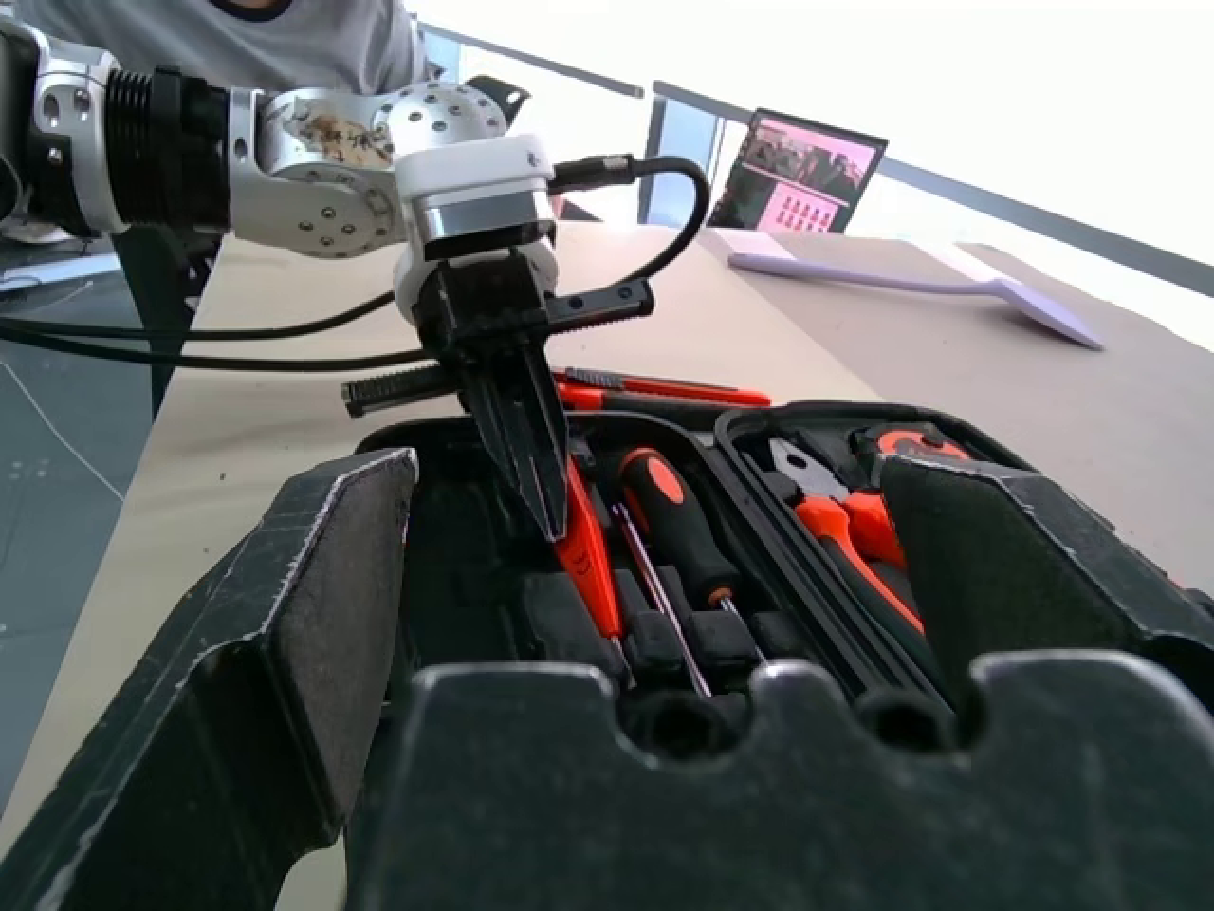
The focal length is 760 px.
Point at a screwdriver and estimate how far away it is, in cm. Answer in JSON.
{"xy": [668, 507], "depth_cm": 28.3}
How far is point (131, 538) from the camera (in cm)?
26.4
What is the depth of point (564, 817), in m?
0.043
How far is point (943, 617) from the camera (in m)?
0.086
